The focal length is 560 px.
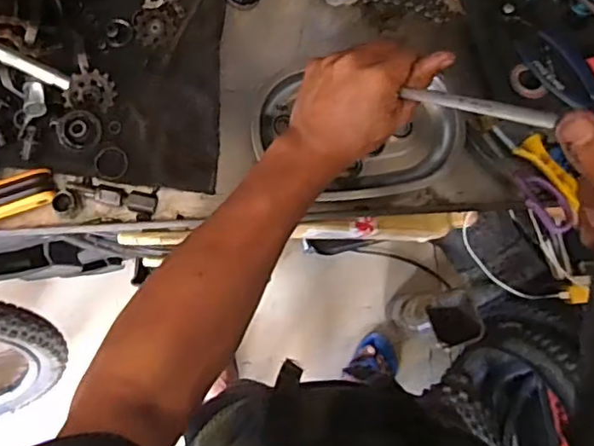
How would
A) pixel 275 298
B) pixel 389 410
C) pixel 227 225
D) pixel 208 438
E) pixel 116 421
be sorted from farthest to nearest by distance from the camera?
pixel 275 298, pixel 208 438, pixel 389 410, pixel 227 225, pixel 116 421

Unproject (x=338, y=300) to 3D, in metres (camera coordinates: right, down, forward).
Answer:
(0.091, 0.175, 1.447)

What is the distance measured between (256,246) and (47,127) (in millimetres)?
305

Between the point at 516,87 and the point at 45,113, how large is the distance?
49.6 cm

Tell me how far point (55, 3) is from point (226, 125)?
0.230 metres

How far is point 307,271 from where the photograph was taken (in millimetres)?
1417

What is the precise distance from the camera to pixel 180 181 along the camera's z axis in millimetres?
595

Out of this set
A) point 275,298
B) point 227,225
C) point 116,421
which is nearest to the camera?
point 116,421

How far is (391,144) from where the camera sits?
2.055 ft

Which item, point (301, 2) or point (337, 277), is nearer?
point (301, 2)

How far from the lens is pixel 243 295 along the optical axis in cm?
42.4

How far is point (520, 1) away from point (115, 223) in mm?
498

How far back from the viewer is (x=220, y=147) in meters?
0.611

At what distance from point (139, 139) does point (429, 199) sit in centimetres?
32.2

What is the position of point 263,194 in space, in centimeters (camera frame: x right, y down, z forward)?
(-2.7, -2.4, 43.1)

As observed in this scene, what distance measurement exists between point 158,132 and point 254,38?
16.6 cm

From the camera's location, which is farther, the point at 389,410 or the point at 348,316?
the point at 348,316

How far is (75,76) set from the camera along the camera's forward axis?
21.88 inches

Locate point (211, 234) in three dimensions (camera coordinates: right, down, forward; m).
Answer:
(-0.065, 0.006, 0.421)

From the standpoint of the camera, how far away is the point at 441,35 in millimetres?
654

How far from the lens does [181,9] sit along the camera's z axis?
2.034 ft

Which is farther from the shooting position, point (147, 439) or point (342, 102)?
point (342, 102)

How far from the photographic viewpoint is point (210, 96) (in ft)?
2.011
